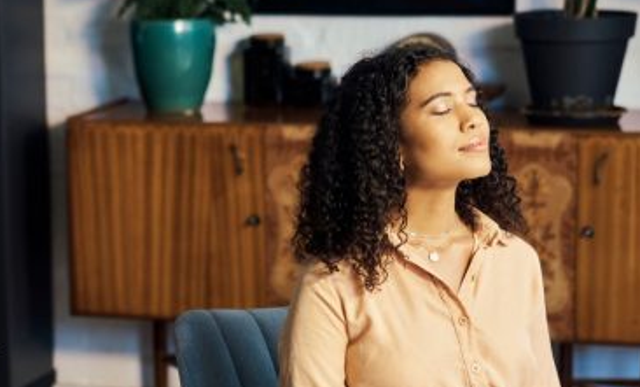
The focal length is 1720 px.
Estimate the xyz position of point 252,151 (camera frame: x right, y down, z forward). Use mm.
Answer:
(-165, -103, 4239)

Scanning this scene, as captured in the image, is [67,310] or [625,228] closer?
[625,228]

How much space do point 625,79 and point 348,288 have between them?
2219 millimetres

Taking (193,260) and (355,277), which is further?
(193,260)

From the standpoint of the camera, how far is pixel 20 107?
4523 millimetres

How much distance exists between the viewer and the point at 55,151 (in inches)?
187

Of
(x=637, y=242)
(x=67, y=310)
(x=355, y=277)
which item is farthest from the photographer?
(x=67, y=310)

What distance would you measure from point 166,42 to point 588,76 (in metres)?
1.04

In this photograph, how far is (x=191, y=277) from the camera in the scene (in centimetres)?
433

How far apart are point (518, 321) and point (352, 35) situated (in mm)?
2211

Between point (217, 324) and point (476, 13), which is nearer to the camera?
point (217, 324)

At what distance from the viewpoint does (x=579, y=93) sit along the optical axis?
411 cm

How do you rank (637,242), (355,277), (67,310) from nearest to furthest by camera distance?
(355,277)
(637,242)
(67,310)

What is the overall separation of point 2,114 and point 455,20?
1.19 meters

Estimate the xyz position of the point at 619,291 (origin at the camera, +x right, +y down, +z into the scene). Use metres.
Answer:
(0.70, 0.23, 4.08)

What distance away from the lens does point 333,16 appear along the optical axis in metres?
4.57

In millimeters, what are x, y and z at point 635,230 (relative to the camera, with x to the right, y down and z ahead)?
(731, 86, 4057)

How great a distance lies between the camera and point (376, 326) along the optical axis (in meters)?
2.34

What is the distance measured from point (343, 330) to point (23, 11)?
7.95 ft

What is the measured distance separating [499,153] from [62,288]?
239 centimetres

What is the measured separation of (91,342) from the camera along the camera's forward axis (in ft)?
15.7

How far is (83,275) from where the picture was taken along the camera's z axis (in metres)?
4.40

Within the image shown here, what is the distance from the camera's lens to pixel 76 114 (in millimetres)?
4508
